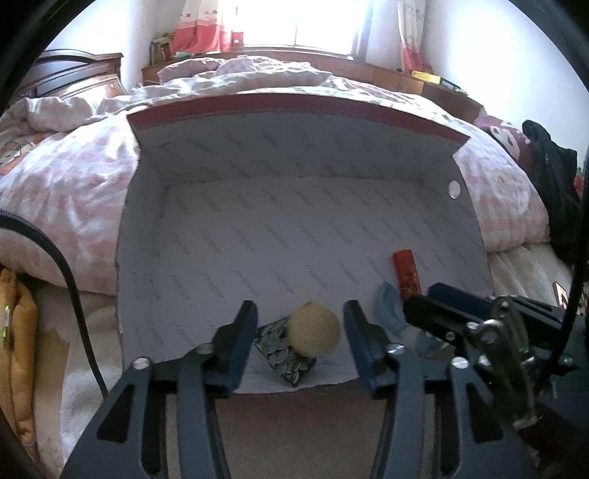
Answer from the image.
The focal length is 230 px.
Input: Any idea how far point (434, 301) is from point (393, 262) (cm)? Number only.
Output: 7.7
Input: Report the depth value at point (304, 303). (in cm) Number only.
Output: 16.4
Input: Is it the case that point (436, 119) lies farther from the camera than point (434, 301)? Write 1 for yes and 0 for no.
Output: 1
